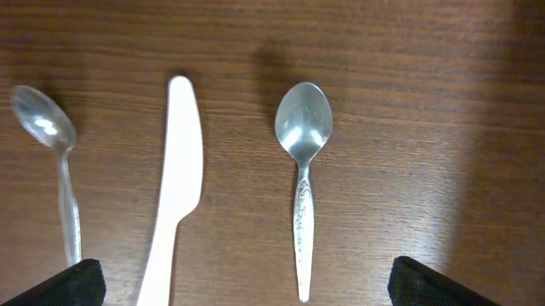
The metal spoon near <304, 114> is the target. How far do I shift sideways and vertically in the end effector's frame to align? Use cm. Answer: Right 2.7 centimeters and up 3.2 centimeters.
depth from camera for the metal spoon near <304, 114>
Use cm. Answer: 14.2 centimeters.
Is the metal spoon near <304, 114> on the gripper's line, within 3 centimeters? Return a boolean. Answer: False
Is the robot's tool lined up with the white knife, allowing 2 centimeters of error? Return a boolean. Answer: False
